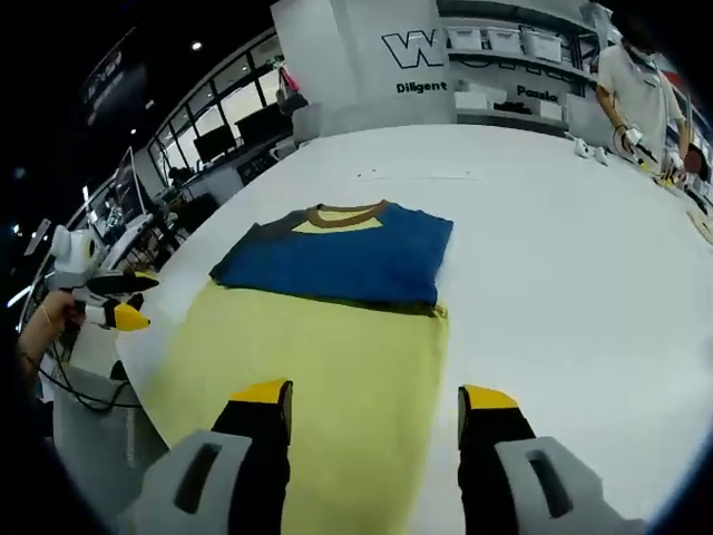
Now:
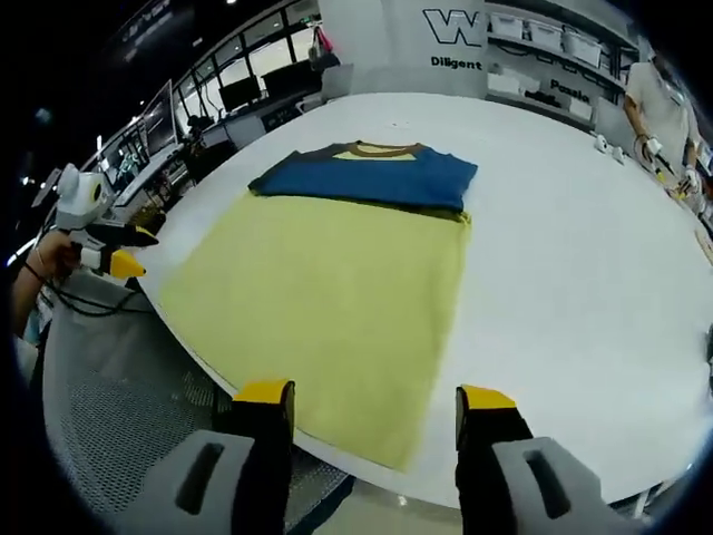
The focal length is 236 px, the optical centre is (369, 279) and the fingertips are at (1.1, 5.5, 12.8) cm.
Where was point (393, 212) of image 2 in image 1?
[360, 311]
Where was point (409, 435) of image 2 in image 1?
out of view
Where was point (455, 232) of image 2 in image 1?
[429, 334]
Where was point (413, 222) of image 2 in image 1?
[380, 326]
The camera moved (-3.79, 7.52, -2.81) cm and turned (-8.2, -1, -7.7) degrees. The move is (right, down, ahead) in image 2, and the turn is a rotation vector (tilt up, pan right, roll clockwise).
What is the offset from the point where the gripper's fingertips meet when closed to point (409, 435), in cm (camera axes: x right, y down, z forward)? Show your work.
In image 1: out of view, so can't triangulate
Depth by eye ≈ 12.8 cm
Right of the camera ≈ 2.6 cm
Down from the camera ≈ 10.3 cm
From the fingertips = (right, down, depth) - fingertips = (2.6, 10.3, 12.8) - (1.1, 5.5, 12.8) = (1.5, 4.8, 0.0) cm
If I closed now, would that point be between the fingertips? no
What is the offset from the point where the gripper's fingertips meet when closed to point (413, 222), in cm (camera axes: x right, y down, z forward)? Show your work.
In image 1: (380, 326)
Lens distortion: small
Without the rotation = (380, 326) rotated by (8.2, 1, 7.7) degrees = (380, 293)
Shift in y = 293 - 222 = 71 px
Pixels from centre = 293 - 279 = 14 px
Depth = (focal length × move down - pixels from centre × move ahead) / shift = (236 × 7.52 - 14 × (-2.81)) / 71 = (1774.72 - (-39.34)) / 71 = 1814.06 / 71 = 25.6 cm
Right of the camera ≈ 4.9 cm
Down from the camera ≈ -6.4 cm
From the fingertips = (right, down, depth) - fingertips = (4.9, -6.4, 25.6) - (1.1, 5.5, 12.8) = (3.8, -11.9, 12.8) cm
If I closed now, would that point be between the fingertips? no
